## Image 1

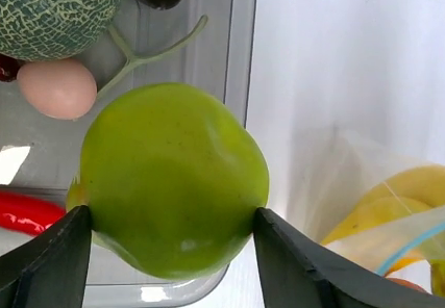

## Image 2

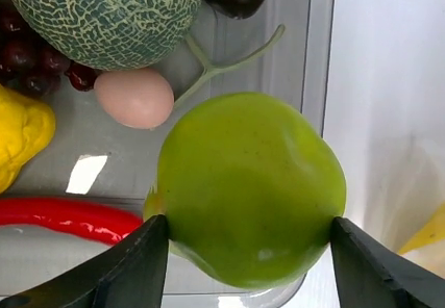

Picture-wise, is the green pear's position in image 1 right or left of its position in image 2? left
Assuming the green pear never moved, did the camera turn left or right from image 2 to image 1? right
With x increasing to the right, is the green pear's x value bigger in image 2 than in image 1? yes
